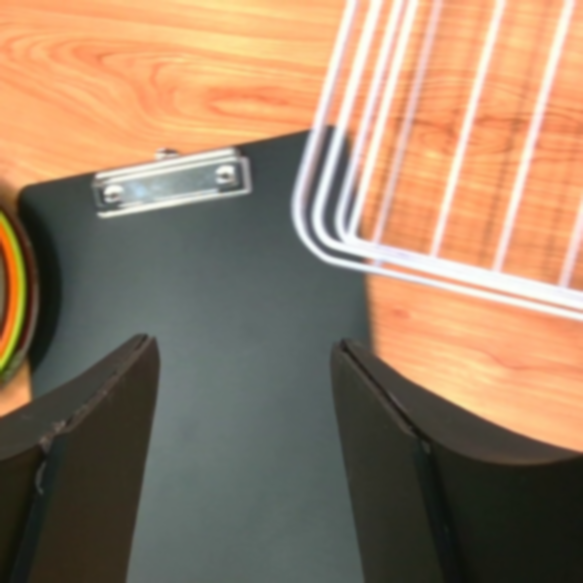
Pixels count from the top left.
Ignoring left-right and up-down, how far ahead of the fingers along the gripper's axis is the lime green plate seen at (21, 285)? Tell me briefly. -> Around 12.1 cm to go.
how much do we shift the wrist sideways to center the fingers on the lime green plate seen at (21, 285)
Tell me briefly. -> Estimate: 13.3 cm to the left.
